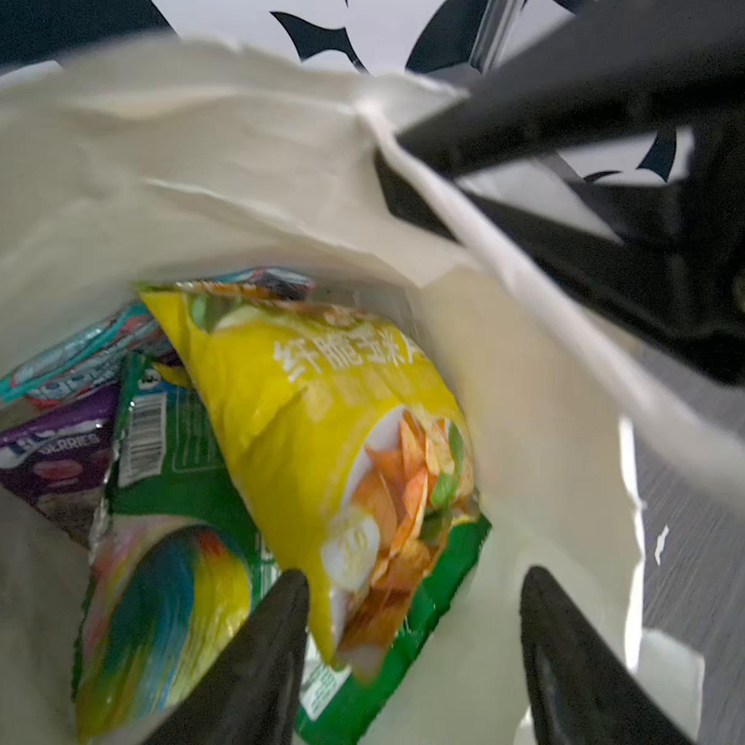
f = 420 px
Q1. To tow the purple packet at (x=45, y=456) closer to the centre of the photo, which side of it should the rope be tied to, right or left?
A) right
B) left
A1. A

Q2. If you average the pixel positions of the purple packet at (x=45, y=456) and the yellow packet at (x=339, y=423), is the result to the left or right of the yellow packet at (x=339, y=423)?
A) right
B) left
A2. B

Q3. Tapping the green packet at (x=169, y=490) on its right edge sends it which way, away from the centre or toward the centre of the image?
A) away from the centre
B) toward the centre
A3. A

